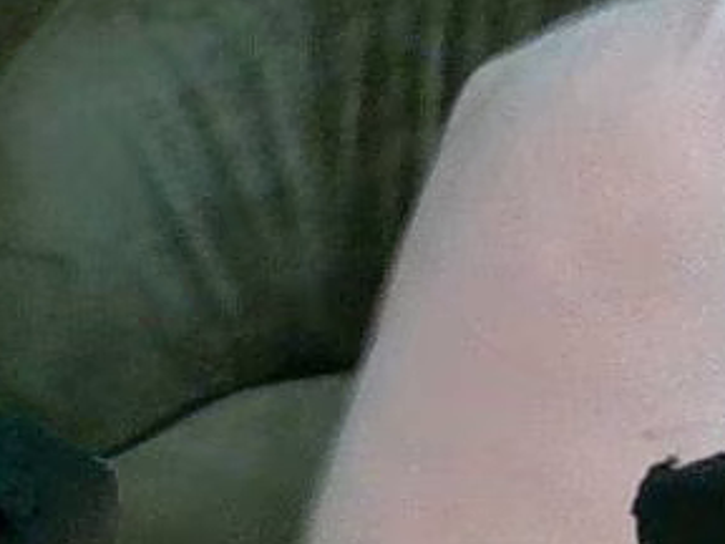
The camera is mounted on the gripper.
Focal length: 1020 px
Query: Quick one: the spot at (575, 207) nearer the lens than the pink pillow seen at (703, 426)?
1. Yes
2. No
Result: 2
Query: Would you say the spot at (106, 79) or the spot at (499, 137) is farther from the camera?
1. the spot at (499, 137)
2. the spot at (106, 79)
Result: 2
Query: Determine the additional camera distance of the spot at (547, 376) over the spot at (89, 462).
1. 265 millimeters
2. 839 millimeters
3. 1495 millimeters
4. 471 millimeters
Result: 1
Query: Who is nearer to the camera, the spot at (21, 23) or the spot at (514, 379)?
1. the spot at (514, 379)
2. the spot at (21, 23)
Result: 1
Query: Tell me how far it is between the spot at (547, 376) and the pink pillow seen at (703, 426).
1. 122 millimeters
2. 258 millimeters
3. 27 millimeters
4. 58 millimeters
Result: 4
